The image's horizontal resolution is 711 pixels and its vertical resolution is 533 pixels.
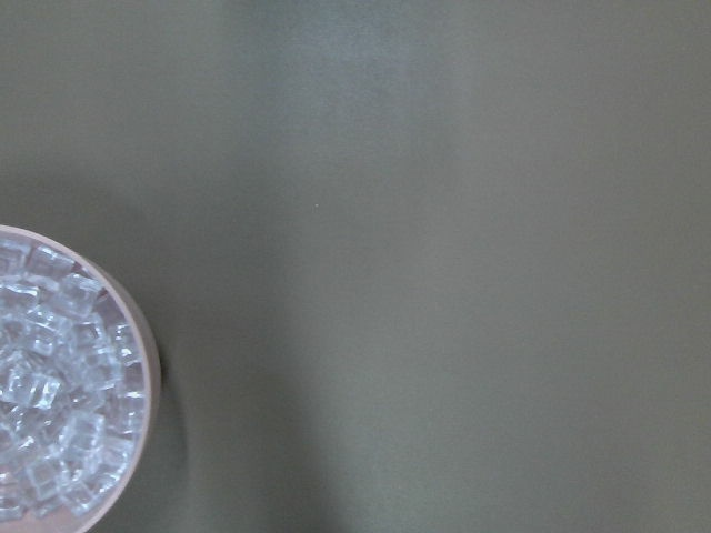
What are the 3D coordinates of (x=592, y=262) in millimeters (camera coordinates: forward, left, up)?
(395, -181, 2)

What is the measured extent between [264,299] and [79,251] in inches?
5.72

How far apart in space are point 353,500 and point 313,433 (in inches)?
2.31

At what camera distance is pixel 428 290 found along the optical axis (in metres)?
0.39

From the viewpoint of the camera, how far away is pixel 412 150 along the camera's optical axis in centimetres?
39.5

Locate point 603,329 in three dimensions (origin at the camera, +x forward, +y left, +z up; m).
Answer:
(0.394, -0.190, -0.049)

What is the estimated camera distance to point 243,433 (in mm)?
389

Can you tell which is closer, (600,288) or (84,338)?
(84,338)

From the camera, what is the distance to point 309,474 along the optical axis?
38.9 cm

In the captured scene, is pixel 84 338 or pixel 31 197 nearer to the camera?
pixel 84 338

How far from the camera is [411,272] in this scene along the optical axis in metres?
0.39

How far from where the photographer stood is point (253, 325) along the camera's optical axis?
0.39 meters

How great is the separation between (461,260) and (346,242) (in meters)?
0.09

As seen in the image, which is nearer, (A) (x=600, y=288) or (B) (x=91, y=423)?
(B) (x=91, y=423)

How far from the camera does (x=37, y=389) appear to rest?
33.9cm

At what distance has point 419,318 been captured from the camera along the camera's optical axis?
39.3 centimetres

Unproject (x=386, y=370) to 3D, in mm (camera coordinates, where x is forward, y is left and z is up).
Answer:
(391, -22, -80)

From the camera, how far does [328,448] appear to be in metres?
0.39

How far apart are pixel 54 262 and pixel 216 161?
0.437 ft

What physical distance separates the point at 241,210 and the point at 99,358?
0.14m

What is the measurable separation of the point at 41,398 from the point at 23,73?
0.25m
